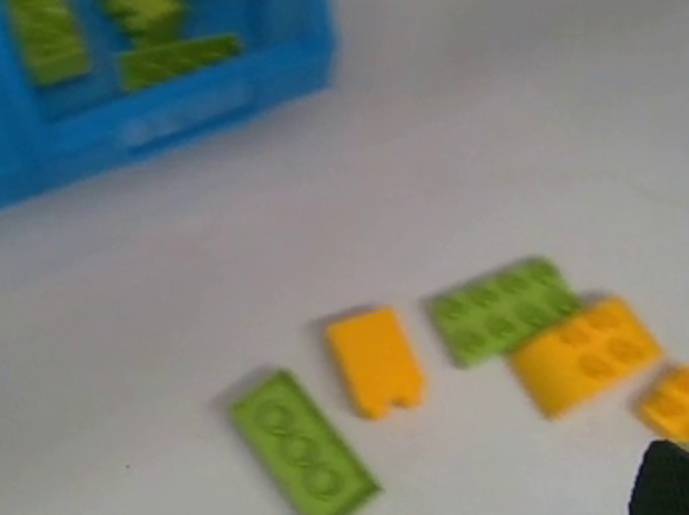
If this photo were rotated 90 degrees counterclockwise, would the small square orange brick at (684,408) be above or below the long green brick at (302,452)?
above
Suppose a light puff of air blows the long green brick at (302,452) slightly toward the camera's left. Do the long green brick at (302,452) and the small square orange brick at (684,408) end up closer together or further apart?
further apart
